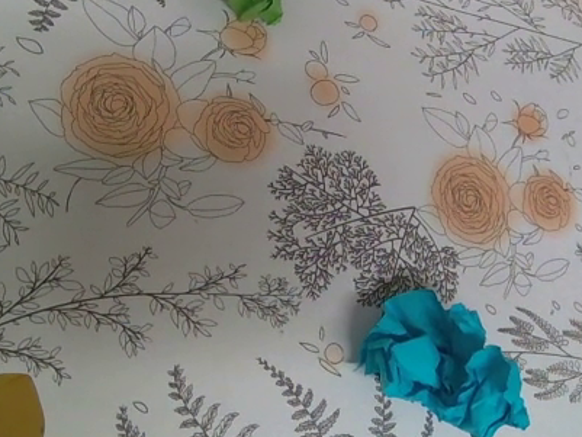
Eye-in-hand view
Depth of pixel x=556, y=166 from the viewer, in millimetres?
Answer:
260
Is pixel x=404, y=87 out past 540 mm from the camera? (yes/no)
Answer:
no
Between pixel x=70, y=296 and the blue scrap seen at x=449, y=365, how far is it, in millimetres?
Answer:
134
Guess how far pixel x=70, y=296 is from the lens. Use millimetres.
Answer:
182
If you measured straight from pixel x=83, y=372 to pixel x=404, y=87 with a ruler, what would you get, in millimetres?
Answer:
166
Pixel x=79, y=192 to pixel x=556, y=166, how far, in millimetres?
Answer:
208
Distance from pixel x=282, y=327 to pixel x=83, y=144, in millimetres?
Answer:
93
